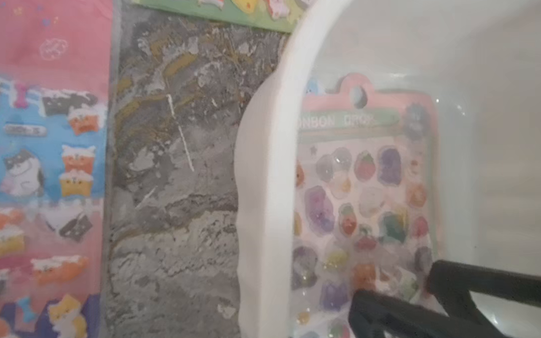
Query: For the point at [469, 145] and the point at [107, 127], whose distance to the camera is larger?
A: the point at [469, 145] B: the point at [107, 127]
Result: A
Query: How much is the distance from the point at [3, 67] to the point at [489, 106]?
A: 190 mm B: 318 mm C: 68 mm D: 113 mm
Result: A
Query: Estimate the distance from the camera to the point at [364, 174].
A: 241 mm B: 87 mm C: 402 mm D: 145 mm
Result: D
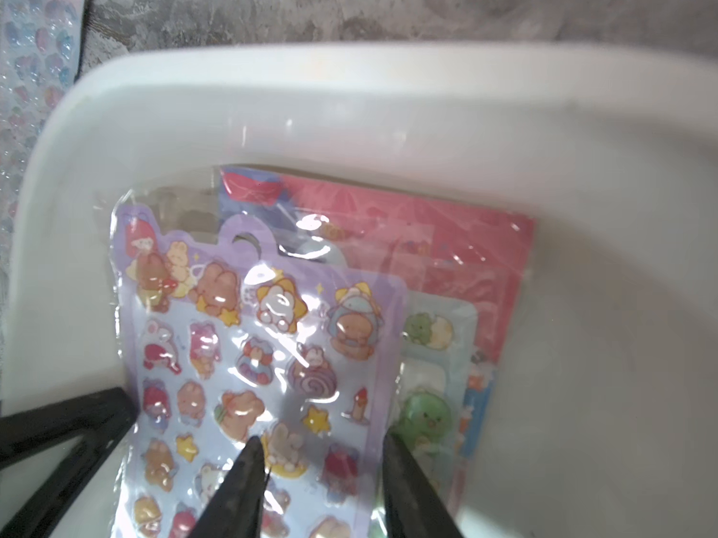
Query: For the point at [182, 15] and the point at [101, 250], whose distance to the camera is larger?
A: the point at [101, 250] B: the point at [182, 15]
Result: B
Query: How much is the distance from the point at [130, 278] to the point at [430, 405]?
A: 103 mm B: 202 mm
Result: A
Query: Estimate the distance from the camera to the point at [130, 278].
A: 198 mm B: 103 mm C: 384 mm
Result: B
